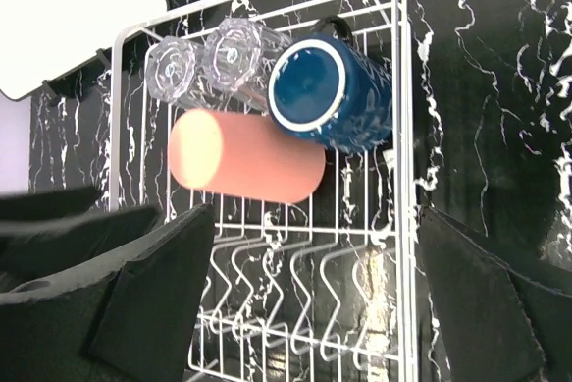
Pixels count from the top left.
If the salmon-pink tumbler is towed to the right on screen, is it being pulled toward the navy mug? Answer: Yes.
From the viewpoint of someone looking back toward the camera, is the navy mug right of the salmon-pink tumbler? Answer: No.
If you read the image row by row starting at the top edge, which of the navy mug or the salmon-pink tumbler comes up first? Answer: The navy mug.
